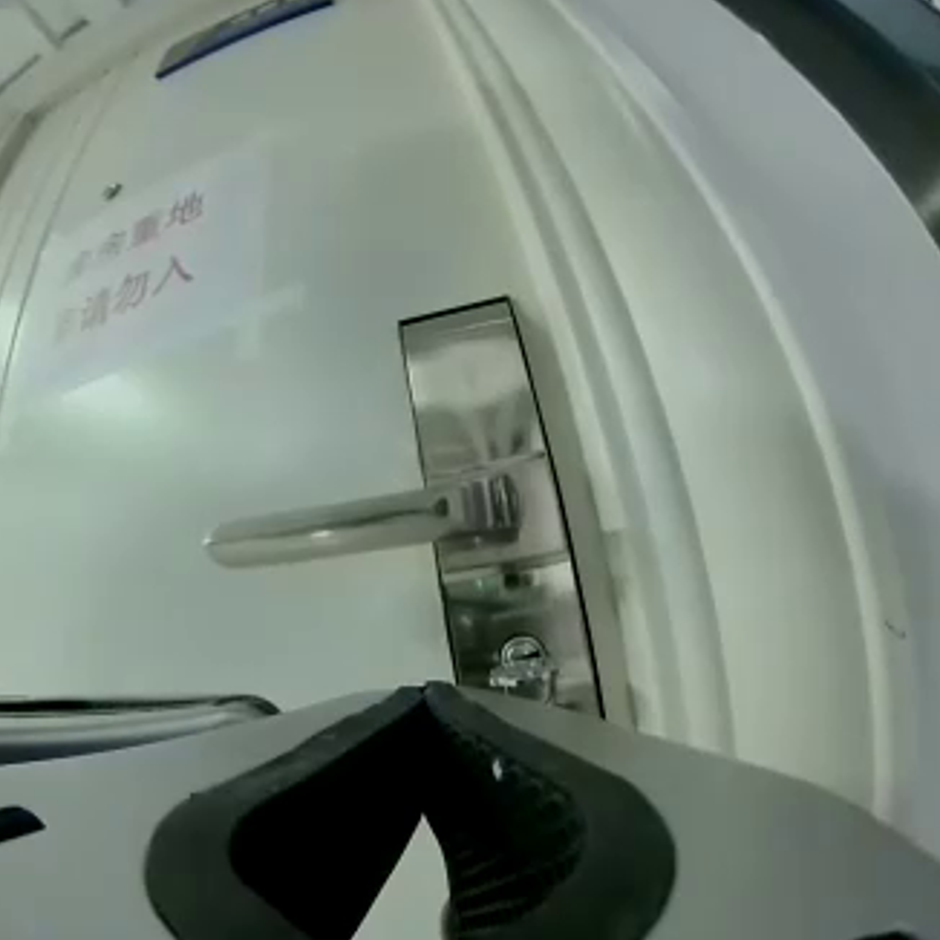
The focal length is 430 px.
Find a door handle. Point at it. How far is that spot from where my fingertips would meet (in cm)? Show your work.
Where the fingertips would meet: pixel (385, 681), depth ≈ 10.7 cm
Door handle: pixel (477, 506), depth ≈ 16.3 cm
Ahead = object depth - fingertip depth = 16.3 - 10.7 = 5.6 cm
Right of the fingertips ≈ 3.2 cm
Down from the fingertips ≈ -4.2 cm
Total distance = sqrt(ahead^2 + right^2 + down^2) = sqrt(5.6^2 + 3.2^2 + (-4.2)^2) = 7.7 cm
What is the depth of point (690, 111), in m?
0.20
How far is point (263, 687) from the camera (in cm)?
23.0
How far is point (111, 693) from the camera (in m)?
0.25
